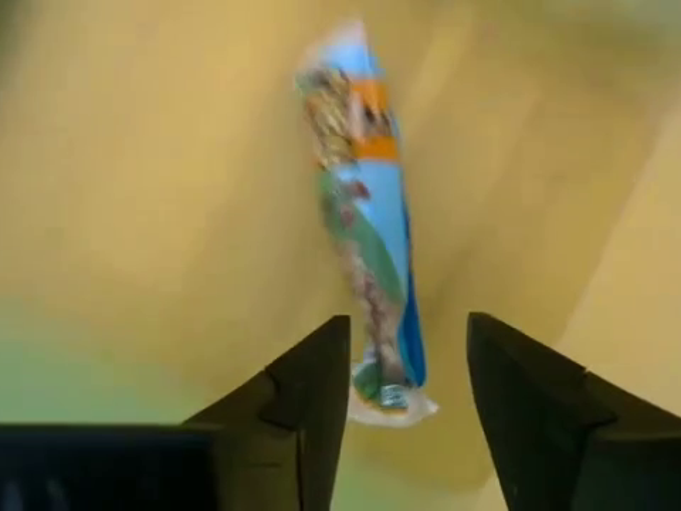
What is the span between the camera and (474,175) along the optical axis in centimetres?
17.4

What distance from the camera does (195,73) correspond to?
0.182 m

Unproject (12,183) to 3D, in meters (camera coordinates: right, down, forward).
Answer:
(-0.129, -0.028, 0.187)

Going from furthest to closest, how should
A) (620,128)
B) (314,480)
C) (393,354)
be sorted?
(620,128) → (393,354) → (314,480)

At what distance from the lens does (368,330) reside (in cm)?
14.7

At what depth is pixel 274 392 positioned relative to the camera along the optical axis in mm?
70

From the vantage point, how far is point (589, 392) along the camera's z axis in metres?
0.066

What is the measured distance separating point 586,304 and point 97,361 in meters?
0.192

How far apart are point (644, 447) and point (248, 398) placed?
0.169 feet

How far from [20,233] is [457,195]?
172 millimetres

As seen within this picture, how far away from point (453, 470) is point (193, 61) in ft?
0.620

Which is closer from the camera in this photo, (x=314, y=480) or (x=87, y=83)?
(x=314, y=480)

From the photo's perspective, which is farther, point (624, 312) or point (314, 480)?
point (624, 312)

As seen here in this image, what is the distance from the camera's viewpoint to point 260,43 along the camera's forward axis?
180 millimetres

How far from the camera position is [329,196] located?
0.153 m

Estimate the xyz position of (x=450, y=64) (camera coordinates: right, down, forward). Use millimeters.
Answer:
(42, -73, 174)

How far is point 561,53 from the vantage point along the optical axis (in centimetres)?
16.9
